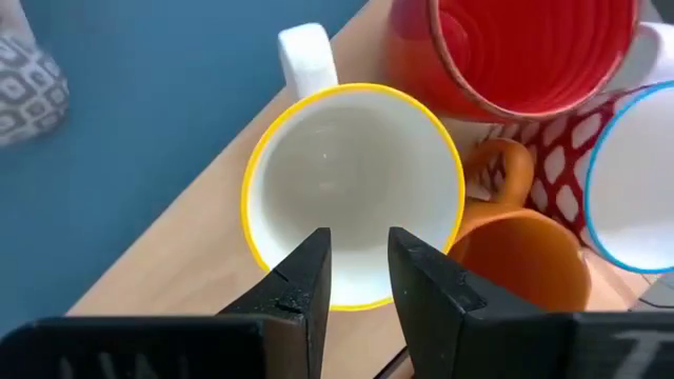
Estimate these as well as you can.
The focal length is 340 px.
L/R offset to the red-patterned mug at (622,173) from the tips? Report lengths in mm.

right: 123 mm

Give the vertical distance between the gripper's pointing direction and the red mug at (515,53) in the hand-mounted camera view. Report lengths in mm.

up: 60 mm

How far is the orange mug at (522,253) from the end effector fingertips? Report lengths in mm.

116 mm

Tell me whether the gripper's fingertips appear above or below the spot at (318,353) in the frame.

above

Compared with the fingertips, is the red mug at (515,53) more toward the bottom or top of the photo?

top

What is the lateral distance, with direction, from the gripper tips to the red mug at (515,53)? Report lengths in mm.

right: 87 mm

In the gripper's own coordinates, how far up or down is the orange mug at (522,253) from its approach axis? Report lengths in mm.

down: 40 mm

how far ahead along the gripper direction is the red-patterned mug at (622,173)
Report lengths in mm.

55 mm

